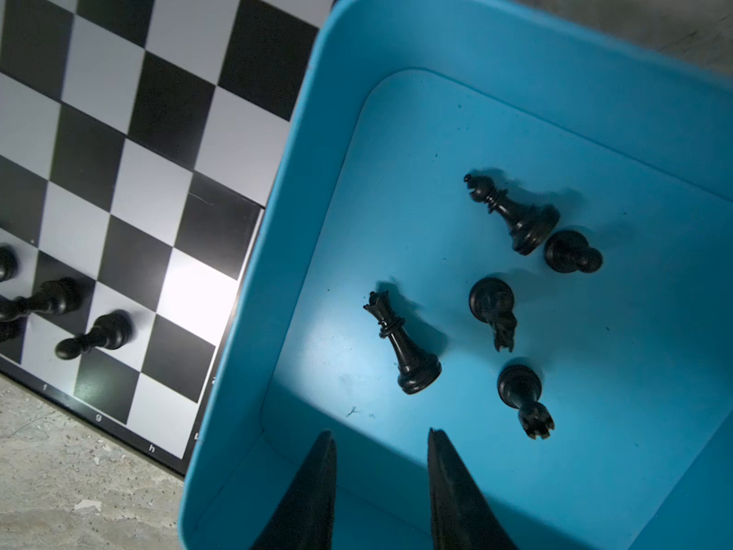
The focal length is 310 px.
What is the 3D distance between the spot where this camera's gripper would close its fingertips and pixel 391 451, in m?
0.067

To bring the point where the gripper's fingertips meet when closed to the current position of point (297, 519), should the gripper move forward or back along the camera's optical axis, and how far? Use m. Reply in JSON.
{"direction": "back", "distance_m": 0.032}

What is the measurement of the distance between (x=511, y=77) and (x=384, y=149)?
0.050 metres

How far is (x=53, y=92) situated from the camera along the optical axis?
0.436 ft

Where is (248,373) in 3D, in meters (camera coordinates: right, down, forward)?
(-0.043, 0.034, 0.118)

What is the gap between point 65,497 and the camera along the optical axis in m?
0.209

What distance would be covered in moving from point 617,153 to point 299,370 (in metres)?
0.157

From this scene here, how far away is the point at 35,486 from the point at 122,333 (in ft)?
0.517

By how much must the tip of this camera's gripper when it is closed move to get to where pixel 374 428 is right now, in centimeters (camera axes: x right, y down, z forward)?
(0.1, 2.1, 5.7)

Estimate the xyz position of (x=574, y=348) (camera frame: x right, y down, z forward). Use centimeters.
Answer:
(8.8, 2.9, 12.7)

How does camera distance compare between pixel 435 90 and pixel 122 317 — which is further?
pixel 122 317

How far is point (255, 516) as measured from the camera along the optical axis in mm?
135

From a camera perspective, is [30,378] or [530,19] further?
[30,378]

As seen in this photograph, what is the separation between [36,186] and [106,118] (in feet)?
0.156

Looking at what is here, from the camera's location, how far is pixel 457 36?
0.080m

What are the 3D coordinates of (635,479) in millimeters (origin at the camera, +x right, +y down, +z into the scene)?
(119, 85, 132)

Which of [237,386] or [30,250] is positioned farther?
[30,250]

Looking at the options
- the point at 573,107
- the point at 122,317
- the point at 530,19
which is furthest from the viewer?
the point at 122,317

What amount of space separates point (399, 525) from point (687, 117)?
186 mm

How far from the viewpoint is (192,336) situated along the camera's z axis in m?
0.145

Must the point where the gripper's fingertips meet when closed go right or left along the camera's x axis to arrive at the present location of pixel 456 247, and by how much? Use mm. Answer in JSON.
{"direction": "right", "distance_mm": 35}

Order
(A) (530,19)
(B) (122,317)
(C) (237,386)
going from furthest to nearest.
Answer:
(B) (122,317), (C) (237,386), (A) (530,19)

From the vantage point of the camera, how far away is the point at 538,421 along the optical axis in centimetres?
11.0

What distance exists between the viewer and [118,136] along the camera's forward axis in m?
0.131

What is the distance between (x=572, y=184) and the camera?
4.50 inches

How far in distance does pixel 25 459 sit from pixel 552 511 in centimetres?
31.0

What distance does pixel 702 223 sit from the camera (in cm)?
10.9
